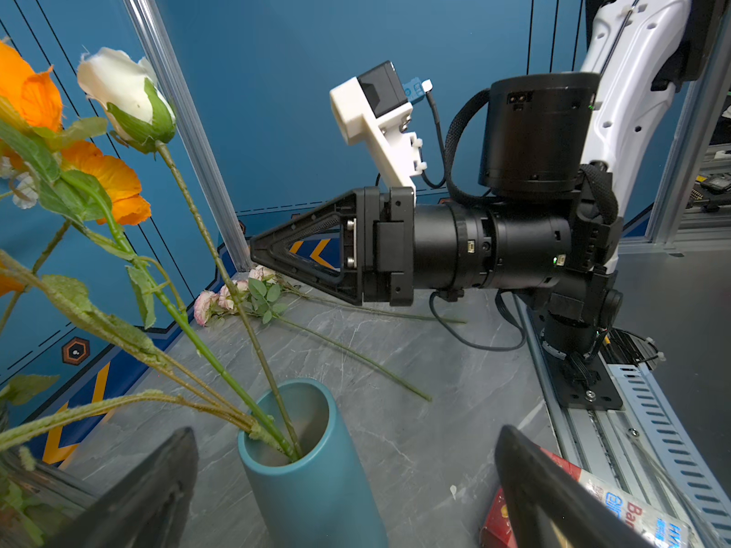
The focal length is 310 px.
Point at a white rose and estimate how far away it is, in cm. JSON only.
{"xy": [116, 81], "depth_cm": 15.2}
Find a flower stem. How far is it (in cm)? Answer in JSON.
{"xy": [161, 145], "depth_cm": 16.8}
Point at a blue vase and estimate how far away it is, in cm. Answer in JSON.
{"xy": [314, 497], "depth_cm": 20.2}
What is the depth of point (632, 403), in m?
0.390
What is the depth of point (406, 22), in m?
0.578
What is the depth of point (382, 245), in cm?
17.5
